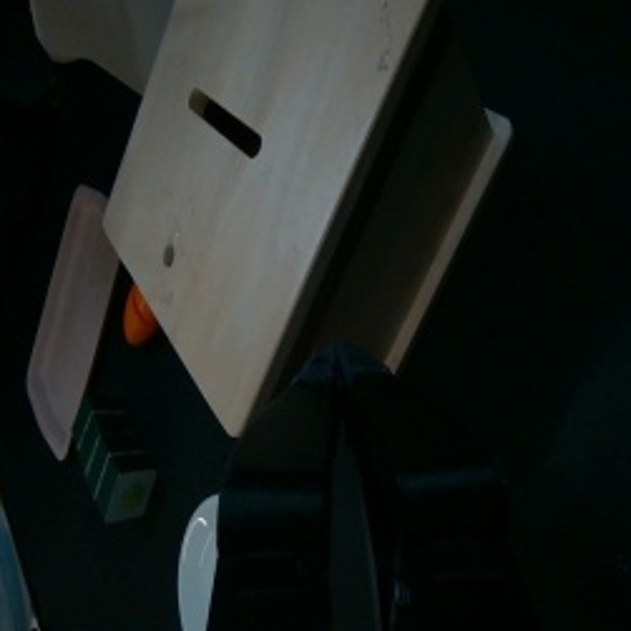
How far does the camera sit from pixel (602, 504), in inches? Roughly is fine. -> 7
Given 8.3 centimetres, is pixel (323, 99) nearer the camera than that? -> no
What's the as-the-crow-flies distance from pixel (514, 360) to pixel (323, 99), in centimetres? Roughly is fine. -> 13
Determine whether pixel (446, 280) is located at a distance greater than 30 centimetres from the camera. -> no
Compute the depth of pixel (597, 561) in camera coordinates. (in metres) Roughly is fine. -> 0.16
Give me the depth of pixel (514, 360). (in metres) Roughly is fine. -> 0.19
